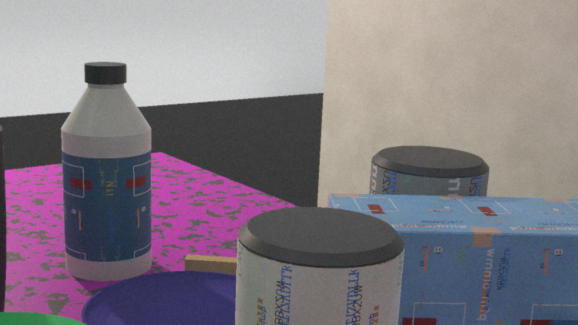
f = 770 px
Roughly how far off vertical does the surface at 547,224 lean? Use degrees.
90 degrees.

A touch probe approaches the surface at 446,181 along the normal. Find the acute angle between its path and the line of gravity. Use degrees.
89 degrees.

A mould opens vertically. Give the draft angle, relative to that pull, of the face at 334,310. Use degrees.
0 degrees.

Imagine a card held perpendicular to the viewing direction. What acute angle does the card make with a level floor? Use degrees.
77 degrees.

